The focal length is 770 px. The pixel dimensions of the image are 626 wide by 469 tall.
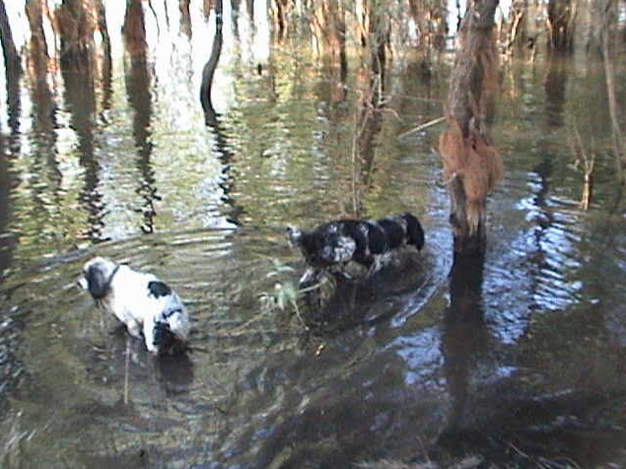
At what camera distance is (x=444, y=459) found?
4.36 m

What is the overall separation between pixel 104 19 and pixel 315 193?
15.4m

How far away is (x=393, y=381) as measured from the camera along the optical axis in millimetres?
5265

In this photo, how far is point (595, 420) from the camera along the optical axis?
186 inches

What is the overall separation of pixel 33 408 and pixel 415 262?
3.77 meters

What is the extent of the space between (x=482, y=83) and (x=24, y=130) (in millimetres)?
9957

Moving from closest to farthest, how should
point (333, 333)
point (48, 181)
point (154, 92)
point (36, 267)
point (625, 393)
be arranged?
point (625, 393) < point (333, 333) < point (36, 267) < point (48, 181) < point (154, 92)

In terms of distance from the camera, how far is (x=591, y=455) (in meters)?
4.36

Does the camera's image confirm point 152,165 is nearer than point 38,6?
Yes

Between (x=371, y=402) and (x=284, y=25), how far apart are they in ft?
78.7

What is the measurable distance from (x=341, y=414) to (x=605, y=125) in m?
9.99

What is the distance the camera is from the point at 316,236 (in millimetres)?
6613

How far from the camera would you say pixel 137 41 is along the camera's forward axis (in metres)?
24.8

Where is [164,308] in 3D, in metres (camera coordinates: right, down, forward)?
(-1.05, 0.53, 5.45)

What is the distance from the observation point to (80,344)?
5837 millimetres

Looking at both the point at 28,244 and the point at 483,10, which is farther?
the point at 28,244

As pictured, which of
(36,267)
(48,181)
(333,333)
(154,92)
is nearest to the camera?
(333,333)

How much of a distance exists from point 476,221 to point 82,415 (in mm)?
4037

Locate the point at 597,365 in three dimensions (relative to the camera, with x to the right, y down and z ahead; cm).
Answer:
(200, 92, 542)

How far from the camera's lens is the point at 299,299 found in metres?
6.61

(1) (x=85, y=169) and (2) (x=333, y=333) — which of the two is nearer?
(2) (x=333, y=333)

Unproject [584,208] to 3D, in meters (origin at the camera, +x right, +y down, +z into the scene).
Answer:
(3.08, -0.30, 8.77)

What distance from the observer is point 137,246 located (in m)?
7.86
